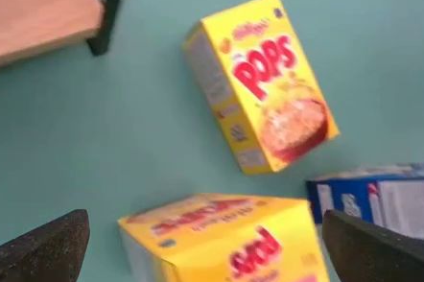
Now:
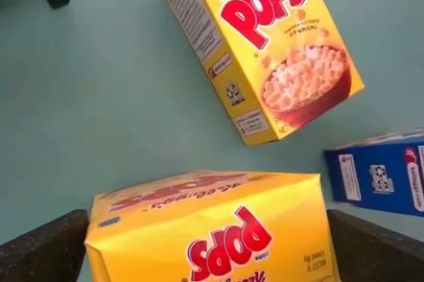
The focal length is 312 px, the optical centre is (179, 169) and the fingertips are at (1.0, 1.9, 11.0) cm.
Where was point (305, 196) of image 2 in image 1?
[302, 217]
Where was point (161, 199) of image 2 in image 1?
[195, 223]
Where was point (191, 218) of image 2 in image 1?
[228, 237]
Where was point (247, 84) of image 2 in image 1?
[250, 128]
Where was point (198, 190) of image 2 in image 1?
[221, 215]
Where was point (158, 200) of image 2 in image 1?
[194, 225]
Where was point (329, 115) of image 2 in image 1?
[311, 153]
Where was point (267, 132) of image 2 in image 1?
[263, 165]
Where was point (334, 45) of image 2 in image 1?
[316, 100]
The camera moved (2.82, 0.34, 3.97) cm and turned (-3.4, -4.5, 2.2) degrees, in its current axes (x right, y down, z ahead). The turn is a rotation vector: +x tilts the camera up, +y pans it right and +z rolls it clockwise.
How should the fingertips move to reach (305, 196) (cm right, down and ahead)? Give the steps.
Same point in image 1: (302, 217)
Lens distortion: small
Without the rotation = (302, 217) rotated by (3.4, 4.5, -2.2) degrees = (332, 194)
Disparity in x = 332 - 305 = 27 px
Pixels from centre = 332 - 179 = 153 px
Depth = (focal length · move right - pixels from centre · move ahead) / disparity = (312 · 2.82 - 153 · 3.97) / 27 = (879.84 - 607.41) / 27 = 272.43 / 27 = 10.1 cm
Right of the camera = (x - centre x) · depth / focal length = (305 - 179) · 10.1 / 312 = 4.1 cm
Down from the camera = (y - centre y) · depth / focal length = (196 - 169) · 10.1 / 312 = 0.9 cm
From the fingertips = (right, down, depth) - fingertips = (4.1, 0.9, 10.1) - (1.0, 1.9, 11.0) = (3.1, -1.0, -0.9) cm
If I closed now, would that point be between the fingertips? maybe
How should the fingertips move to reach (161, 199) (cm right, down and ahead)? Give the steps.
Same point in image 1: (195, 223)
Lens distortion: small
Without the rotation = (195, 223) rotated by (3.4, 4.5, -2.2) degrees = (221, 203)
Disparity in x = 221 - 161 = 60 px
Pixels from centre = 221 - 179 = 42 px
Depth = (focal length · move right - pixels from centre · move ahead) / disparity = (312 · 2.82 - 42 · 3.97) / 60 = (879.84 - 166.74) / 60 = 713.1 / 60 = 11.9 cm
Right of the camera = (x - centre x) · depth / focal length = (161 - 179) · 11.9 / 312 = -0.7 cm
Down from the camera = (y - centre y) · depth / focal length = (199 - 169) · 11.9 / 312 = 1.1 cm
From the fingertips = (right, down, depth) - fingertips = (-0.7, 1.1, 11.9) - (1.0, 1.9, 11.0) = (-1.7, -0.8, 0.9) cm
If I closed now, would that point be between the fingertips? maybe
